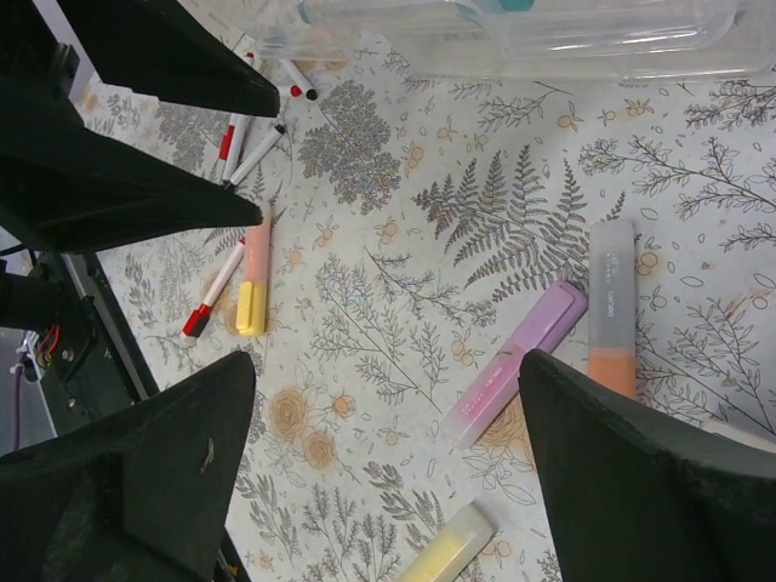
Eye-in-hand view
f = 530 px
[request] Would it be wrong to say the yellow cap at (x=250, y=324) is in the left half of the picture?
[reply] No
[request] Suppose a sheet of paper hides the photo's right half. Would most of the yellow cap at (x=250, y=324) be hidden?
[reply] No
